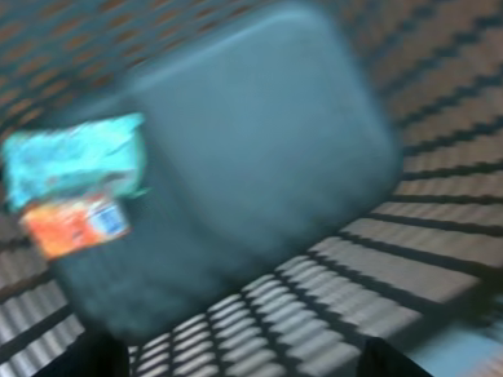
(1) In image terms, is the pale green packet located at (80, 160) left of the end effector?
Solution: yes
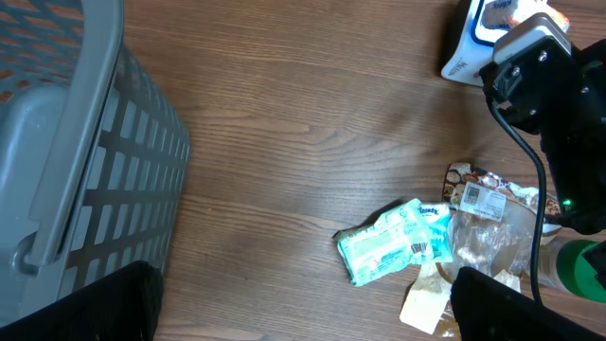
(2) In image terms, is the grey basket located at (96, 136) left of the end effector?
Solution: yes
